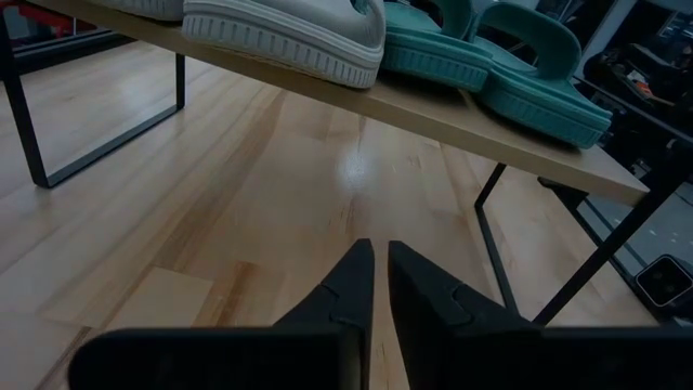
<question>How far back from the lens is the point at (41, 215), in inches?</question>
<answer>10.1 inches</answer>
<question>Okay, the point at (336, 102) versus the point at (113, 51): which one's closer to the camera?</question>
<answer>the point at (336, 102)</answer>
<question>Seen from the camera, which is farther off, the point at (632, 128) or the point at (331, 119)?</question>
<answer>the point at (632, 128)</answer>
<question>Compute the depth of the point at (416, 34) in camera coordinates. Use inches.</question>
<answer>8.7 inches</answer>
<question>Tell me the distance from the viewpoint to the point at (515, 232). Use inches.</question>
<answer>18.4 inches</answer>
